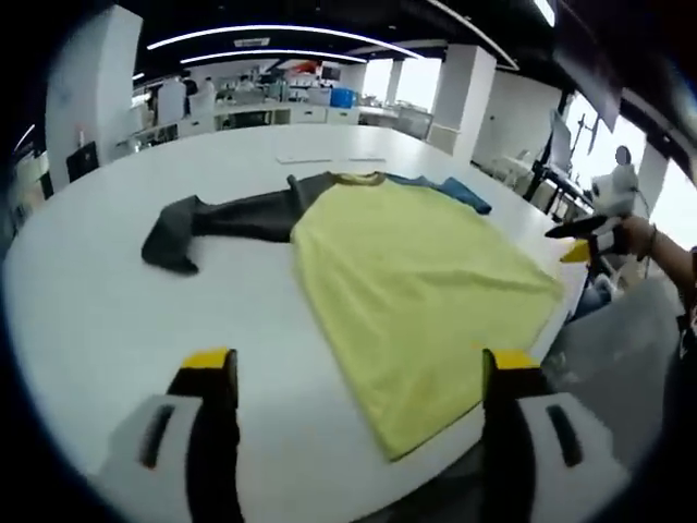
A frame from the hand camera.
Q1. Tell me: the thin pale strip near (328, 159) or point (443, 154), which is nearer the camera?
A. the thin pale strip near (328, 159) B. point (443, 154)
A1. A. the thin pale strip near (328, 159)

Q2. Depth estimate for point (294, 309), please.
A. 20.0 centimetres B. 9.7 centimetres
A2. A. 20.0 centimetres

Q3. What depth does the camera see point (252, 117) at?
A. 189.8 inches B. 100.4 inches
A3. B. 100.4 inches

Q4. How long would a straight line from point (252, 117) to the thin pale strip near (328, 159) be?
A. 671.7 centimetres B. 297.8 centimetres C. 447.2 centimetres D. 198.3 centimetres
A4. B. 297.8 centimetres

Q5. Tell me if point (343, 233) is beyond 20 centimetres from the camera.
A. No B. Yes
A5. B. Yes

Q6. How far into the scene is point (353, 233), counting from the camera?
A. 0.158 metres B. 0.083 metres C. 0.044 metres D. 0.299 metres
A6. D. 0.299 metres

